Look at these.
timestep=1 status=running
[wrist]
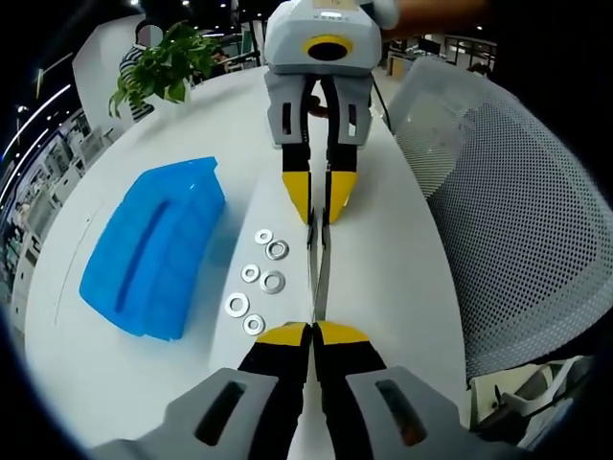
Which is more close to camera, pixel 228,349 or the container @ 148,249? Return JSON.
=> {"value": "pixel 228,349"}
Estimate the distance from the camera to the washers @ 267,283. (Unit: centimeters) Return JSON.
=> {"value_cm": 15.0}
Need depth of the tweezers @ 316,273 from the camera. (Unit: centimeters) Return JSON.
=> {"value_cm": 15.3}
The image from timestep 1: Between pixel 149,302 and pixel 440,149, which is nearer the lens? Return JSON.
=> {"value": "pixel 149,302"}
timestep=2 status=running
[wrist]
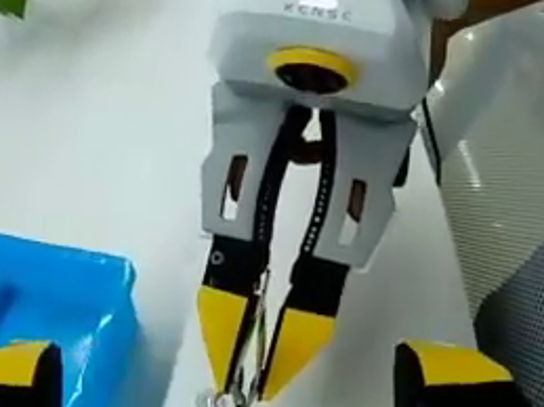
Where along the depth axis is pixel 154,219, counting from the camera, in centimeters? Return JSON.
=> {"value_cm": 33.3}
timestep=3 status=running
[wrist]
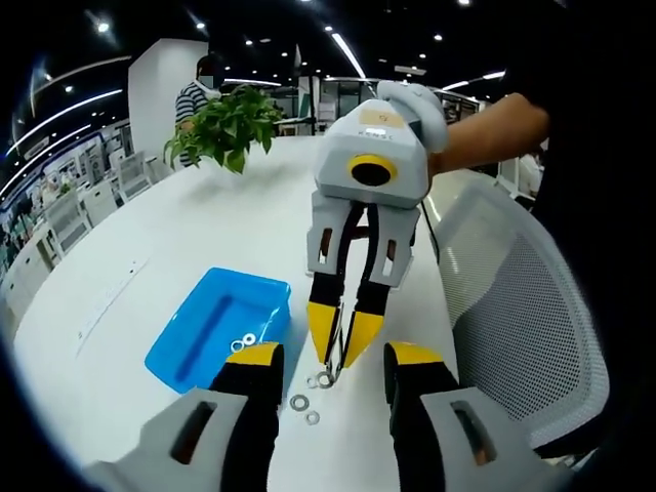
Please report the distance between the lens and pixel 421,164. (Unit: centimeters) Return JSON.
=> {"value_cm": 10.8}
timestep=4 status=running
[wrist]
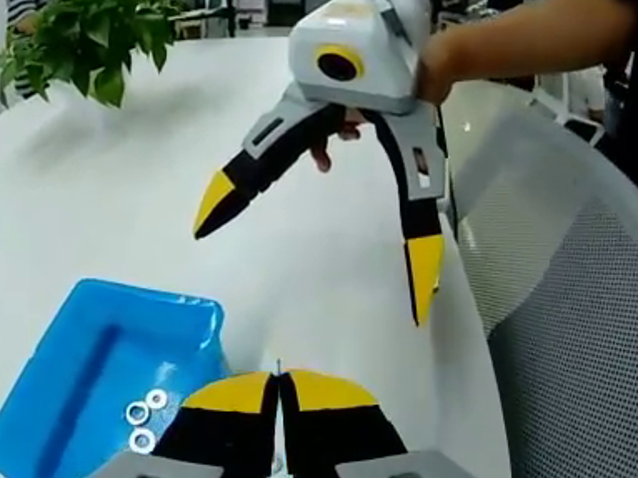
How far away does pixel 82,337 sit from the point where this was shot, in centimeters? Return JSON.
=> {"value_cm": 22.0}
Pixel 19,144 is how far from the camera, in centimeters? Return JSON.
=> {"value_cm": 54.2}
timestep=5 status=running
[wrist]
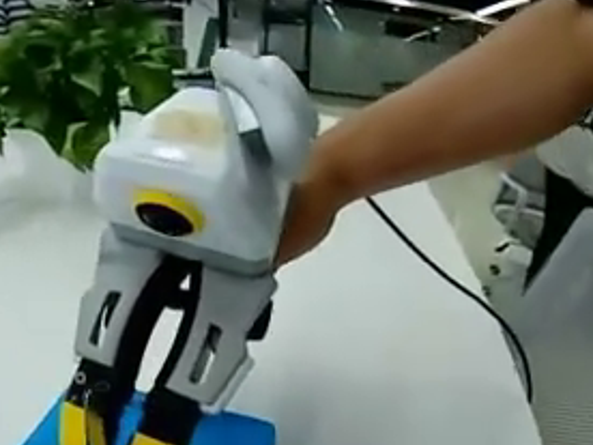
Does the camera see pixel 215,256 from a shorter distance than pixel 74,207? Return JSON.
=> {"value": true}
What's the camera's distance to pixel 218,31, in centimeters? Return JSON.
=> {"value_cm": 184.8}
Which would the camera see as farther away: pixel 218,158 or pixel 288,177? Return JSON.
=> {"value": "pixel 288,177"}
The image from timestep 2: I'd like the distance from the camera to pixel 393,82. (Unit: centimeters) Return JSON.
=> {"value_cm": 12.9}
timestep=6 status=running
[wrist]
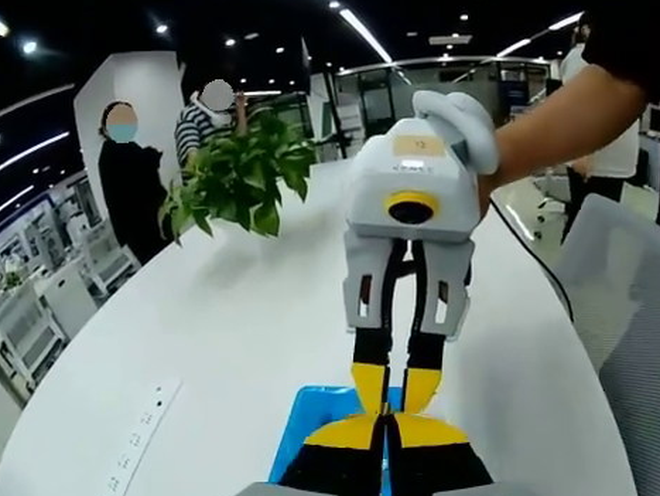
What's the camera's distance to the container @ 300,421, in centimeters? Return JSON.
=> {"value_cm": 25.3}
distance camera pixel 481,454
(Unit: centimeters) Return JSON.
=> {"value_cm": 20.1}
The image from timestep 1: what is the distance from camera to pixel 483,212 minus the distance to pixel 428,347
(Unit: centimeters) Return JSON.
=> {"value_cm": 3.8}
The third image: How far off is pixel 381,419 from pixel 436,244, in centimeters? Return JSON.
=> {"value_cm": 34.7}
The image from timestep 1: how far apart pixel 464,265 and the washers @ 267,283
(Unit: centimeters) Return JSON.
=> {"value_cm": 18.4}
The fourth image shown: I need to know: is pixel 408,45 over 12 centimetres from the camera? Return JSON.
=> {"value": true}
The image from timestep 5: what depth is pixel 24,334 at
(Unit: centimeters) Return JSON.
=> {"value_cm": 33.5}
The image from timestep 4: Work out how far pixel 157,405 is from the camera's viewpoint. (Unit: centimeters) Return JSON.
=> {"value_cm": 20.7}
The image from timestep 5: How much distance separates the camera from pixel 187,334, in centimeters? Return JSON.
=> {"value_cm": 18.8}
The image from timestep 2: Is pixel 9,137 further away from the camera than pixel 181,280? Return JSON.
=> {"value": true}
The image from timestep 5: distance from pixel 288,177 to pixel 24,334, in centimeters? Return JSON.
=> {"value_cm": 30.5}
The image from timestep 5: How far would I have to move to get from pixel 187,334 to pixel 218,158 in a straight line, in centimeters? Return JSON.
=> {"value_cm": 8.4}
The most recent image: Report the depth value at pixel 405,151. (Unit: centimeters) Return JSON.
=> {"value_cm": 13.4}
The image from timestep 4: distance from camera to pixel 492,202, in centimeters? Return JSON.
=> {"value_cm": 38.1}
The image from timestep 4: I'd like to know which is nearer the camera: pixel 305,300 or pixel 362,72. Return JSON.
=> {"value": "pixel 362,72"}
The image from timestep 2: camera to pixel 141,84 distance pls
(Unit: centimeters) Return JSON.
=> {"value_cm": 48.9}
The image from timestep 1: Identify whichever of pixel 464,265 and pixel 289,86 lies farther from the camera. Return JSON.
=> {"value": "pixel 464,265"}
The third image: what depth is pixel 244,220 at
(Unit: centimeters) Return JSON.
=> {"value_cm": 47.0}
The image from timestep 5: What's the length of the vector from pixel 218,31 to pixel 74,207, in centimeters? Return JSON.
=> {"value_cm": 146.2}
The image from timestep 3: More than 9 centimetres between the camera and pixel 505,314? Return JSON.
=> {"value": true}
